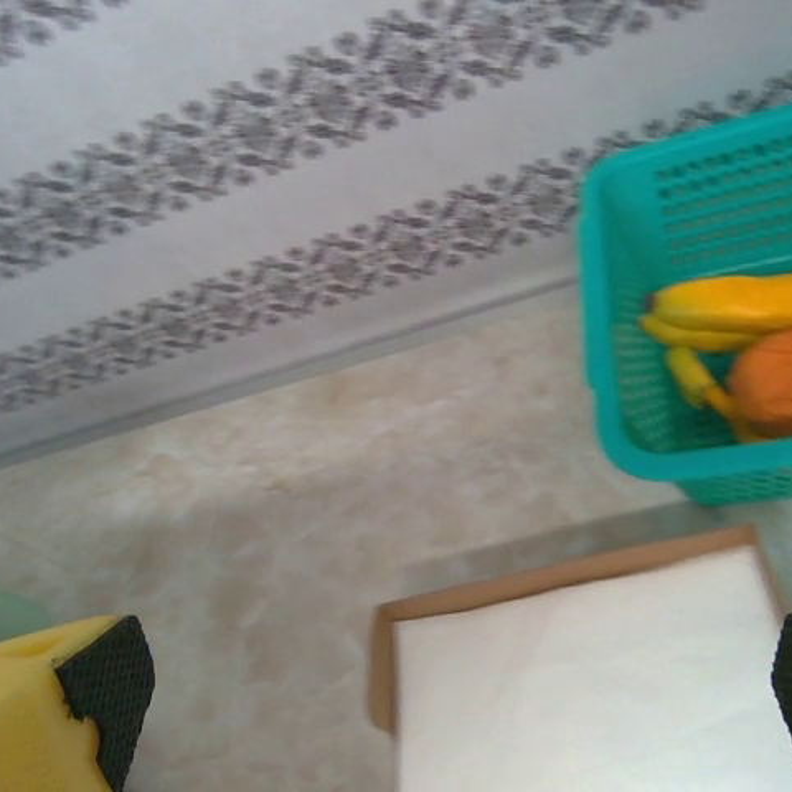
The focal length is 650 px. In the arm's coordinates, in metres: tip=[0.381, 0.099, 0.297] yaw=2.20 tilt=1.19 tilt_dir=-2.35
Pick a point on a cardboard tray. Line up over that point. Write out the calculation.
Cardboard tray: pixel (593, 693)
Spot straight below the gripper: below the picture
Gap right in the picture ≈ -0.031 m
Gap up in the picture ≈ 0.067 m
Picture right, in the arm's axes = (cos(yaw), sin(yaw)) = (cos(2.20), sin(2.20)) = (-0.589, 0.808)
Picture up, in the arm's axes = (-sin(yaw), cos(yaw)) = (-0.808, -0.589)
Move = gap right · picture right + gap up · picture up = -0.031 · (-0.589, 0.808) + 0.067 · (-0.808, -0.589) = (-0.036, -0.065) m
Goal = tip + move = (0.381, 0.099) + (-0.036, -0.065) = (0.345, 0.034) m
Length of the move = √((-0.036)² + (-0.065)²) = 0.074 m
Lined up before moving (within 0.02 m)? 0.074 ≥ 0.02, so no
